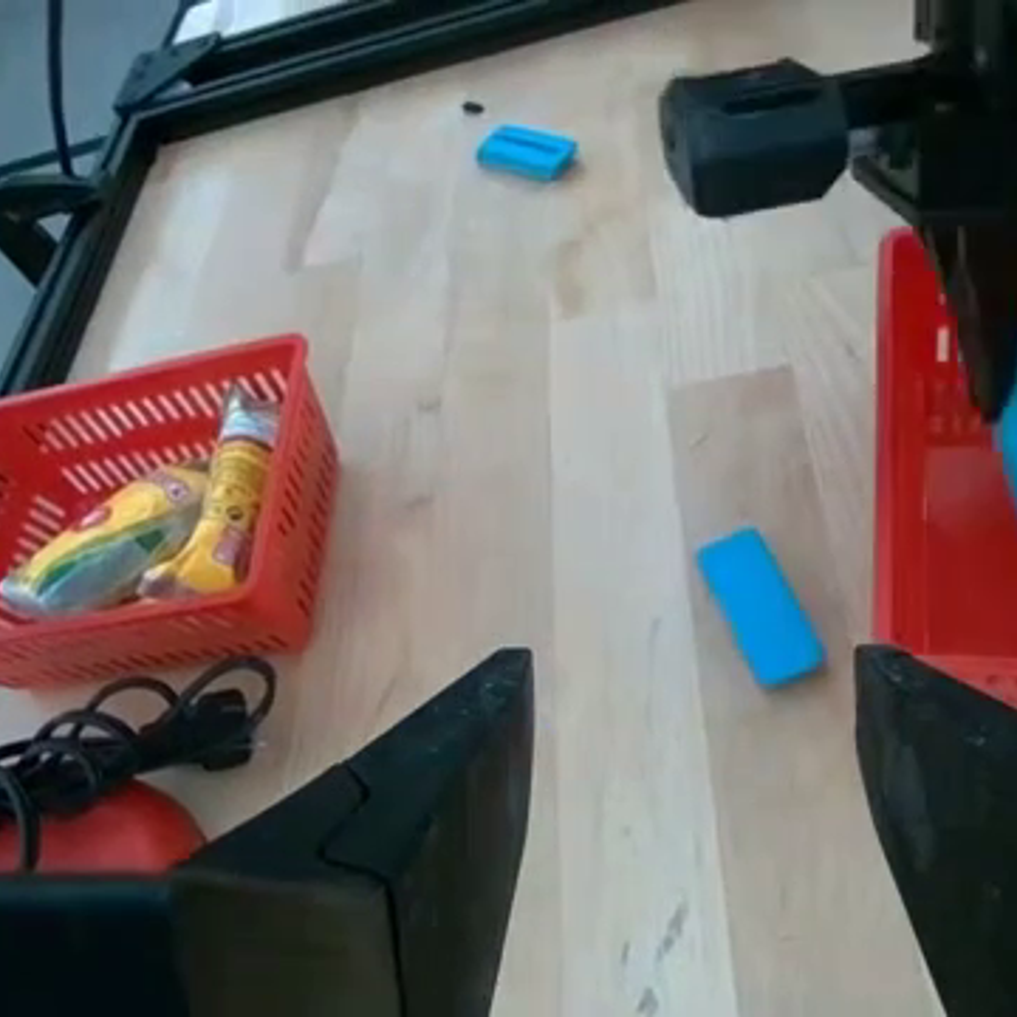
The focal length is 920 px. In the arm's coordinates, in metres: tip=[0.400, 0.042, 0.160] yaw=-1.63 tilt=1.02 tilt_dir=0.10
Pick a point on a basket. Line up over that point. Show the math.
Basket: at (60, 442)
Going straight down, the gripper lands at: (802, 969)
Offset right in the picture ≈ -0.270 m
Offset up in the picture ≈ 0.200 m
Picture right, in the arm's axes = (cos(yaw), sin(yaw)) = (cos(-1.63), sin(-1.63)) = (-0.059, -0.998)
Picture up, in the arm's axes = (-sin(yaw), cos(yaw)) = (0.998, -0.059)
Move = offset right × picture right + offset up × picture up = -0.270 × (-0.059, -0.998) + 0.200 × (0.998, -0.059) = (0.216, 0.258) m
Goal = tip + move = (0.400, 0.042) + (0.216, 0.258) = (0.616, 0.300) m
Length of the move = √(0.216² + 0.258²) = 0.336 m
Lined up already (within 0.02 m)? 0.336 ≥ 0.02, so no
